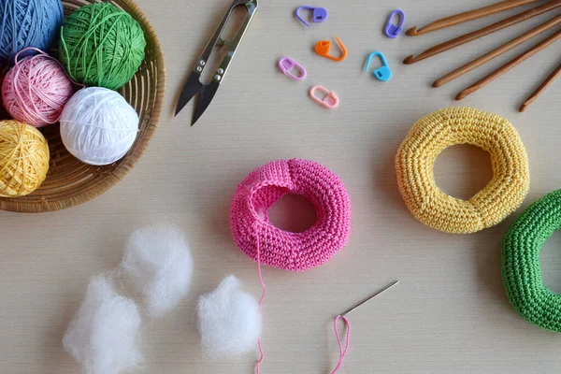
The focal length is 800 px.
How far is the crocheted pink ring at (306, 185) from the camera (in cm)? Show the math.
Edge pixels: (229, 214), (351, 214)
True span: about 7.9 cm
Apparent span = 351 - 229 = 122 px
Distance from the camera = focal length * true span / apparent span = 800 * 7.9 / 122 = 51.8 cm
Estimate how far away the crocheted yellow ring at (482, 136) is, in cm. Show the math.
Edge pixels: (395, 171), (529, 171)
True span: about 8.7 cm
Apparent span = 529 - 395 = 134 px
Distance from the camera = focal length * true span / apparent span = 800 * 8.7 / 134 = 51.9 cm
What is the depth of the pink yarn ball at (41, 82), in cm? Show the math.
Edge pixels: (52, 56), (18, 121)
True span: about 4.5 cm
Apparent span = sqrt((52 - 18)^2 + (121 - 56)^2) = 73 px
Distance from the camera = focal length * true span / apparent span = 800 * 4.5 / 73 = 49.3 cm
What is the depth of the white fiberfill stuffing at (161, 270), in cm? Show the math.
Edge pixels: (156, 225), (156, 316)
True span: about 6.0 cm
Apparent span = 316 - 225 = 91 px
Distance from the camera = focal length * true span / apparent span = 800 * 6.0 / 91 = 52.7 cm
